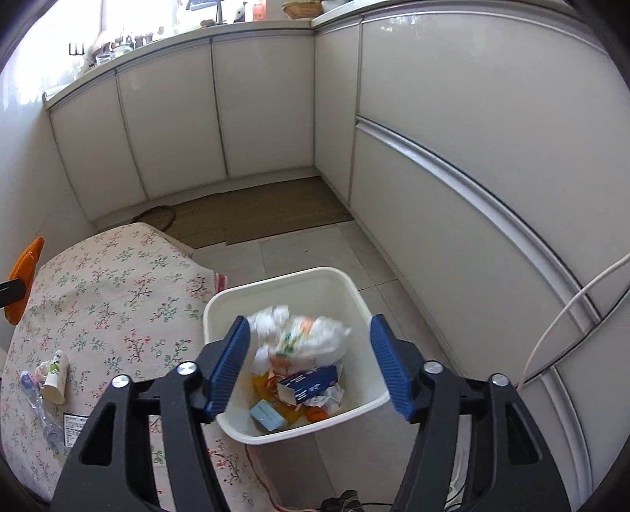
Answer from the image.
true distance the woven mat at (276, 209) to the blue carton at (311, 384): 731mm
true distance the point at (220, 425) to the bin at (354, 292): 257mm
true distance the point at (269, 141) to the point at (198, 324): 882mm
